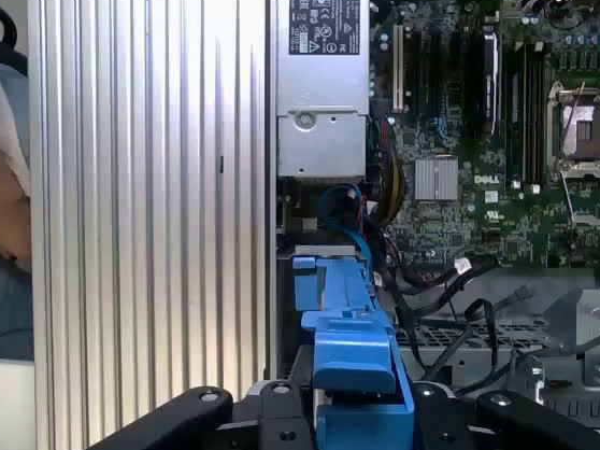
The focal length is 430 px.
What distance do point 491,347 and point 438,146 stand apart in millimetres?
203

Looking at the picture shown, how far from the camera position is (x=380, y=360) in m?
0.108

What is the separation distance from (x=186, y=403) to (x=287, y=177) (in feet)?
0.723

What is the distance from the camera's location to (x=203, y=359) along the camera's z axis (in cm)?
48.2

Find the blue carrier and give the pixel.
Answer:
(358, 388)

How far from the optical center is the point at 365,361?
0.108 meters

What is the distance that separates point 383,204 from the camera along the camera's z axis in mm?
377

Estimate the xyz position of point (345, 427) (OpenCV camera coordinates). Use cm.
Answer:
(1.1, 5.0, 10.3)

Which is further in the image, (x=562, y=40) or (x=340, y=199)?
(x=562, y=40)

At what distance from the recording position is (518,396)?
110 mm

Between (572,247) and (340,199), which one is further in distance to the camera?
(572,247)

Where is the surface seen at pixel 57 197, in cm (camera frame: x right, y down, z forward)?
(-27.4, -3.1, 48.5)

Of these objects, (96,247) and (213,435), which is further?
(96,247)

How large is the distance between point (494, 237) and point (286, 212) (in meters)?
0.239

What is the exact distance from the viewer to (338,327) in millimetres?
128

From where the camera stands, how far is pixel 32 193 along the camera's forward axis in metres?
0.488

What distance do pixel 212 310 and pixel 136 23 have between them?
32.8 cm

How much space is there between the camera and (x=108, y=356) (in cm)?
48.8
